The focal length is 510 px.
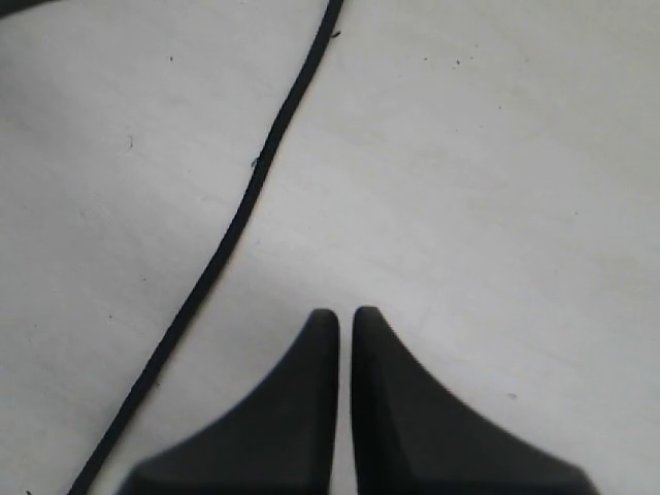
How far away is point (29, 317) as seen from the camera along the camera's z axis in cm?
22.6

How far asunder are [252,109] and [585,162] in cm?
16.2

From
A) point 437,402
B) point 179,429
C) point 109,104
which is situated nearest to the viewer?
point 437,402

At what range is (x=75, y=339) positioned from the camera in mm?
225

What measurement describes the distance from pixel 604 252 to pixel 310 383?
20.8cm

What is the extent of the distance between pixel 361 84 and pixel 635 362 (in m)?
0.181

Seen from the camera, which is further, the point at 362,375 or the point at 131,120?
the point at 131,120

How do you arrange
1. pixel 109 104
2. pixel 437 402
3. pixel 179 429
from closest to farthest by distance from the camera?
pixel 437 402 → pixel 179 429 → pixel 109 104

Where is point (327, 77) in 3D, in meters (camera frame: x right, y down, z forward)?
(-0.001, -0.073, 0.248)

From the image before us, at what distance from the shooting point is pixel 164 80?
245 mm

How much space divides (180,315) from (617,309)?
0.200m

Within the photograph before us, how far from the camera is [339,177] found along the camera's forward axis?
0.241 m

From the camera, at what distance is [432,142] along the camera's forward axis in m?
0.246

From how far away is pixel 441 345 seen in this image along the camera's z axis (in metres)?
0.231

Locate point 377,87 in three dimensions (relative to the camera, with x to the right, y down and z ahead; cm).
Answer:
(2.4, -6.9, 24.9)

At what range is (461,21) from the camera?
0.256 metres

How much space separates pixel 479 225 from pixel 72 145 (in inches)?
7.62

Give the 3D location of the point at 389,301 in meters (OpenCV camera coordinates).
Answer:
(0.028, 0.034, 0.233)

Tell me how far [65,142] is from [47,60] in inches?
1.65

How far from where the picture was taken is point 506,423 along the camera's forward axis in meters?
0.227

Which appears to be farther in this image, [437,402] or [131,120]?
[131,120]

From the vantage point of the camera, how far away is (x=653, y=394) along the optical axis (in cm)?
23.2

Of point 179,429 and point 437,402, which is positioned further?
point 179,429
